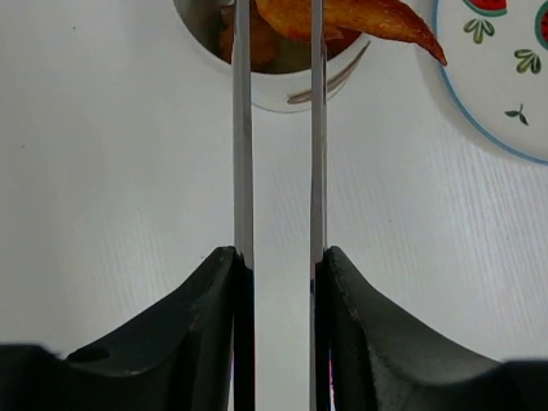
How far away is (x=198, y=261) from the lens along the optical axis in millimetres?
394

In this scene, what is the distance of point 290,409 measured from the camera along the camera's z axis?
400 millimetres

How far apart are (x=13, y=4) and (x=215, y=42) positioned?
0.183 metres

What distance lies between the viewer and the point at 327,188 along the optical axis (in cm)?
38.2

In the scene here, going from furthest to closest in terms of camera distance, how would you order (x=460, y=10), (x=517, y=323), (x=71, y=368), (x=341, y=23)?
(x=517, y=323)
(x=460, y=10)
(x=341, y=23)
(x=71, y=368)

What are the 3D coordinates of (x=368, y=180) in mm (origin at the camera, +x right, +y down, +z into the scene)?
(71, -19, 380)

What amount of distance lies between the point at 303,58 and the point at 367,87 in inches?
2.80

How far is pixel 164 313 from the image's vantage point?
9.5 cm

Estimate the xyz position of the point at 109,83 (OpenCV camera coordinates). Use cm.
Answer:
(-12.7, -9.4, 38.5)

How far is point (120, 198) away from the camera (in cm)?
39.3

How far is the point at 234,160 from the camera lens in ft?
1.252

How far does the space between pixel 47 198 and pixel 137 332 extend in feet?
1.154

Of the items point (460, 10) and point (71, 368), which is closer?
point (71, 368)

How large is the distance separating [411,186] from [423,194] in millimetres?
10

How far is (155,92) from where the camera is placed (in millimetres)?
384

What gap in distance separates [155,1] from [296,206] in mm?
188

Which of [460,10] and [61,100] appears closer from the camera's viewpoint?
[460,10]

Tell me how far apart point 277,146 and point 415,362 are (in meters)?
0.319

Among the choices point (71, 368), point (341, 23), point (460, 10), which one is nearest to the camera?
point (71, 368)

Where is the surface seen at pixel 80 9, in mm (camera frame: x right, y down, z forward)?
(-148, -150, 382)

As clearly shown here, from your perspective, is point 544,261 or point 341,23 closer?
point 341,23

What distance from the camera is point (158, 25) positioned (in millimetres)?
379

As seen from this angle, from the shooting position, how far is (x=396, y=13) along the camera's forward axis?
18.5cm
